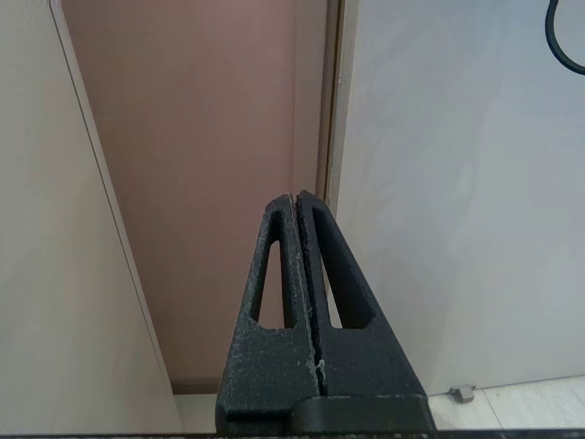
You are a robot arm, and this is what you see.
the spot at pixel x=583, y=404 rearward offset from the spot at pixel x=478, y=228	25.9 cm
distance from camera to the small door stop at x=462, y=393	87.6 cm
the spot at pixel x=477, y=346 observed depth	81.3 cm
